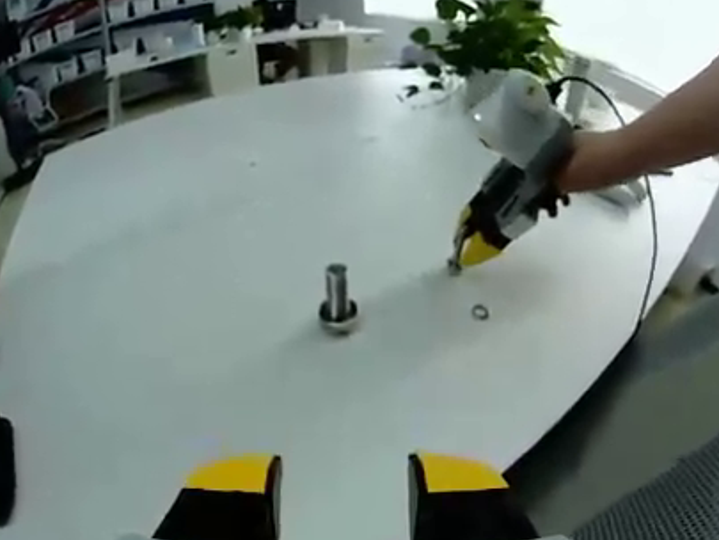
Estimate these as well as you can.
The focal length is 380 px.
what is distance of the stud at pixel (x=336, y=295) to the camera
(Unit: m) Close to 0.326 m.
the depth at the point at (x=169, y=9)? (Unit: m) Around 3.605 m.
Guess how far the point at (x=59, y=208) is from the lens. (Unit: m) Maybe 0.541 m.
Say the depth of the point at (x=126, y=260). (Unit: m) That's 0.425 m.
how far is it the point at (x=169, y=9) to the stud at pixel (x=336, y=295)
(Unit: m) Around 5.359 m, point to point.
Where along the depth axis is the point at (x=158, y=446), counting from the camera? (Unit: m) Maybe 0.249 m.
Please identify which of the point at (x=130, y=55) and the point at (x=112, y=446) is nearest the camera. Going with the point at (x=112, y=446).
